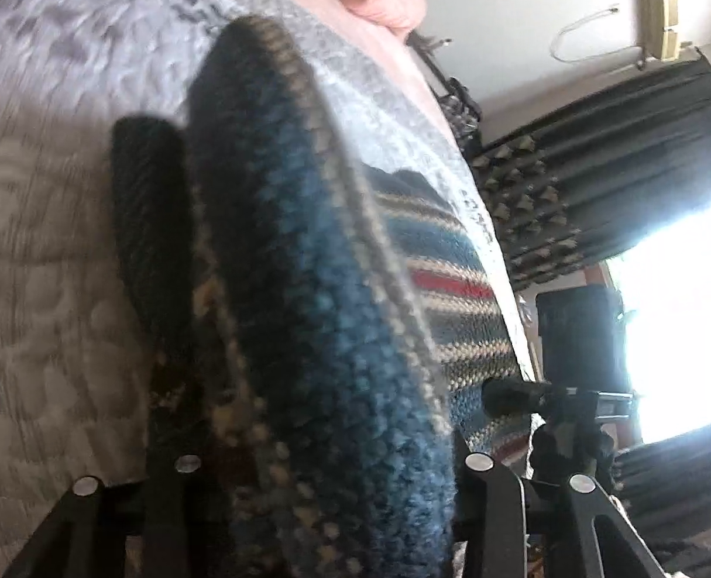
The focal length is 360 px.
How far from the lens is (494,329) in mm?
198

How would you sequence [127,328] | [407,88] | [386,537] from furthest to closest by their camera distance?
1. [407,88]
2. [127,328]
3. [386,537]

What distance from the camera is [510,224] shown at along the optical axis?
230.3 cm

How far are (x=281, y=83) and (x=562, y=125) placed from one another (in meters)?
2.758

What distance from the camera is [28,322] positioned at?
0.074 meters

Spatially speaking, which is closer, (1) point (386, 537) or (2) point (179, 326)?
(1) point (386, 537)

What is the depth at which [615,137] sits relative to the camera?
5.967 ft

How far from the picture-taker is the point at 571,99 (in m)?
2.064

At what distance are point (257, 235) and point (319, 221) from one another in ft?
0.043

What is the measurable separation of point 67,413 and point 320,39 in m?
0.426

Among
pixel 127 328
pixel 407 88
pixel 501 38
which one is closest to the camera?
pixel 127 328

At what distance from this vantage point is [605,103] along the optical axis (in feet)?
6.055

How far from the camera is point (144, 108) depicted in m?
0.135

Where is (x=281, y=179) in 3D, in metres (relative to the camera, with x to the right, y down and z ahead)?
(-0.016, -0.024, 0.074)

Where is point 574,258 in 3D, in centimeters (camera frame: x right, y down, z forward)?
(142.4, -20.7, 200.3)

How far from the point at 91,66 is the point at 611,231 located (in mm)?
2493

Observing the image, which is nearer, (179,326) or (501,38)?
(179,326)

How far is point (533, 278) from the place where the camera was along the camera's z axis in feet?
7.141

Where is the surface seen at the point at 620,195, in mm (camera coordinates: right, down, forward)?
(1741, -618, 1806)

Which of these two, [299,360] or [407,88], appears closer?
[299,360]

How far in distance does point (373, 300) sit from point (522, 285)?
7.978ft

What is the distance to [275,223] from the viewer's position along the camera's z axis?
2.81 inches

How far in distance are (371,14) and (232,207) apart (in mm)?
884
